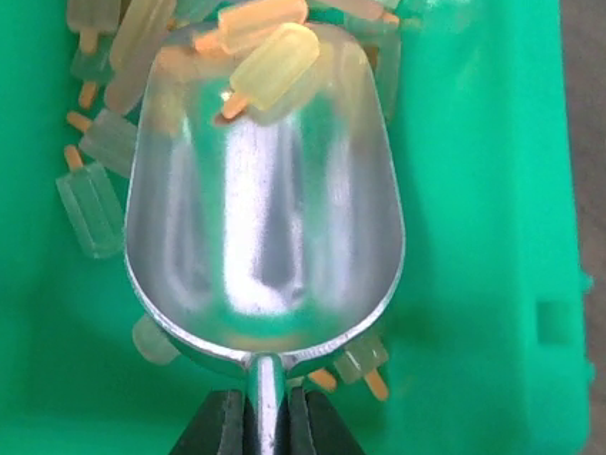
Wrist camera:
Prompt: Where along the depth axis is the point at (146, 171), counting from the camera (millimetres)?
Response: 121 millimetres

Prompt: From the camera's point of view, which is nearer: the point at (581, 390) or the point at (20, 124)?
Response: the point at (581, 390)

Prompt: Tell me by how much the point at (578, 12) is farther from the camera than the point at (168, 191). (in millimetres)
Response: 68 millimetres

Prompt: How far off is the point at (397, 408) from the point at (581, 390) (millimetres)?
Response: 54 millimetres

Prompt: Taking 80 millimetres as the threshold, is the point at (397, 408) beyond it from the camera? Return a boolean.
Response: true

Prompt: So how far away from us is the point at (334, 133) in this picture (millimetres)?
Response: 130 millimetres

